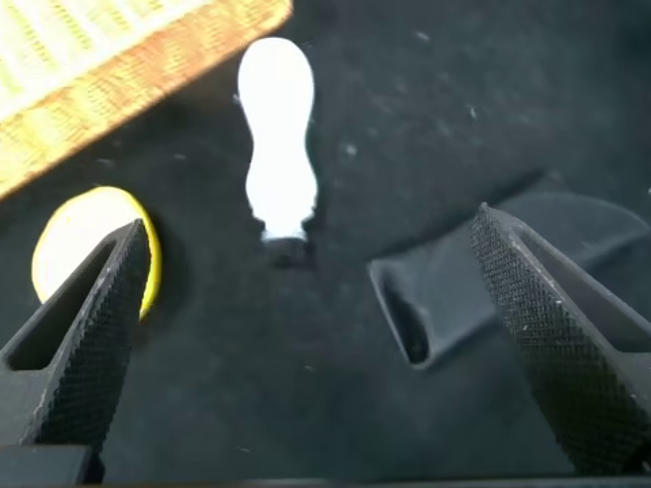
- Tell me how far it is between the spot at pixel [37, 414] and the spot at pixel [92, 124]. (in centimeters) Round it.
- Around 27 cm, point to point.
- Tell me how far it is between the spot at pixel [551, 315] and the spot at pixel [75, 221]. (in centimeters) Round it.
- Around 23 cm, point to point.
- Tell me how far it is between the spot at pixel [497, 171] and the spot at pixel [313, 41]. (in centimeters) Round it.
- Around 17 cm, point to point.
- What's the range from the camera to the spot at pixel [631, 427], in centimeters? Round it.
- Approximately 7 cm.
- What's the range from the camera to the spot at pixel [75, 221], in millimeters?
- Roughly 232 mm.
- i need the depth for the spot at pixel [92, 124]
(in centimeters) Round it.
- About 28 cm from the camera.
